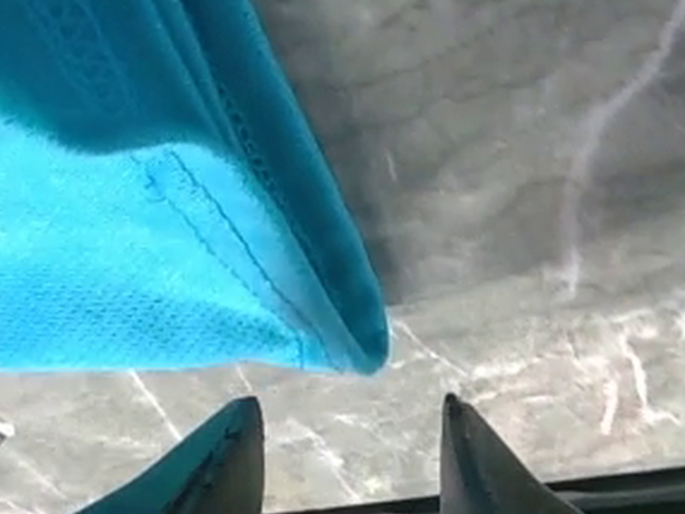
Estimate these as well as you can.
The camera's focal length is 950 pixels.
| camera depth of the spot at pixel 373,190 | 0.14m. |
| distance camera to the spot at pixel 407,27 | 0.11m. |
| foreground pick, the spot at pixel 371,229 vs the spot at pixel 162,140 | The spot at pixel 162,140. |
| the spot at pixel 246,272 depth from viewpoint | 0.14m. |
